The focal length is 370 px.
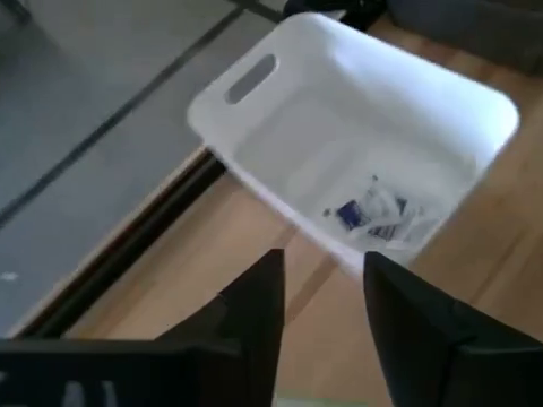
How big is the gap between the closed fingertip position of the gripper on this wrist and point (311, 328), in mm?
163

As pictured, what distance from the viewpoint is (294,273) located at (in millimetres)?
278

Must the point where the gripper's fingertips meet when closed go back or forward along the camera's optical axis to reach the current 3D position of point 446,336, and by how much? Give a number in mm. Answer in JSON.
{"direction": "back", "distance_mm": 49}

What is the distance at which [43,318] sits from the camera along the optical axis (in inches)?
11.96

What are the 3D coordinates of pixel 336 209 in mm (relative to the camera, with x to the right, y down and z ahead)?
(52, 5, 287)

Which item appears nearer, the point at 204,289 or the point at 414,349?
the point at 414,349

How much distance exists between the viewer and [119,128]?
1671mm

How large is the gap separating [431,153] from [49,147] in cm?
183.7

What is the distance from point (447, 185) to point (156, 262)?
9.58 inches

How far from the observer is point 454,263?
248 mm

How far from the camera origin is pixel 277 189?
0.313 meters

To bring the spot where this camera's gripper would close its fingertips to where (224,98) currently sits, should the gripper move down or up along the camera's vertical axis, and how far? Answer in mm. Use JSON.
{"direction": "up", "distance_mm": 101}

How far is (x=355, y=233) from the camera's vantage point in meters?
0.272

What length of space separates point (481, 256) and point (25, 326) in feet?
1.159

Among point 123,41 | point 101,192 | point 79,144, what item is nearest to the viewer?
point 101,192

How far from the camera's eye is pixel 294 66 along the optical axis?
31.8 centimetres

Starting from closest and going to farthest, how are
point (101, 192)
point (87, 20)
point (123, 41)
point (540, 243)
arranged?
point (540, 243) → point (101, 192) → point (123, 41) → point (87, 20)

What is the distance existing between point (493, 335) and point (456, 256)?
0.705ft

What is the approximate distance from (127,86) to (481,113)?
184.5cm

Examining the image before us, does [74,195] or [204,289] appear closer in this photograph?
[204,289]

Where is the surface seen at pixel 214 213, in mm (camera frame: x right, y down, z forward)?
(-49, 8, 323)

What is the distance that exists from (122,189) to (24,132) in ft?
2.353

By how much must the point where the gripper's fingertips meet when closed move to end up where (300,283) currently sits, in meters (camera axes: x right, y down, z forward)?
(0.004, 0.040, 0.164)

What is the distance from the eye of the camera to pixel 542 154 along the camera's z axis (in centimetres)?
26.7

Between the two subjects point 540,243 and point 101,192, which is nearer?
point 540,243

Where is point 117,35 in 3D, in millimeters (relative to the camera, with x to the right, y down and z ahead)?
(-824, -901, 2022)

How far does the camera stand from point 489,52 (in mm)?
311
